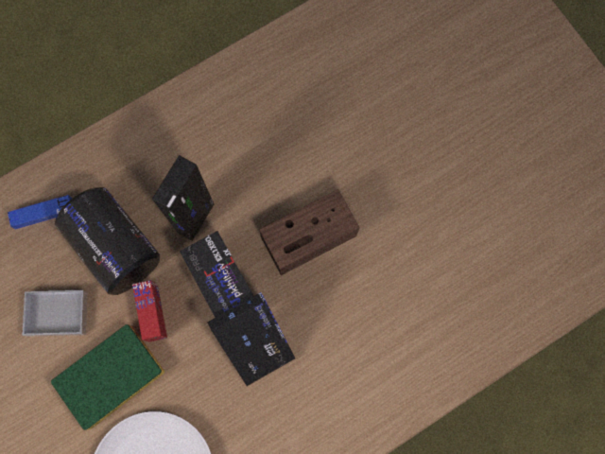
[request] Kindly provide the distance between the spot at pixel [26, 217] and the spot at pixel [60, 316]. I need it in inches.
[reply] 5.0
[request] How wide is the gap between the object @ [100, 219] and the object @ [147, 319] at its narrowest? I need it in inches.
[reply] 0.2
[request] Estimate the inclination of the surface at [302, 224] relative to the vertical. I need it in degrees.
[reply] 90
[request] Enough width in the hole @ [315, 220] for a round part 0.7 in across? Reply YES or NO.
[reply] NO
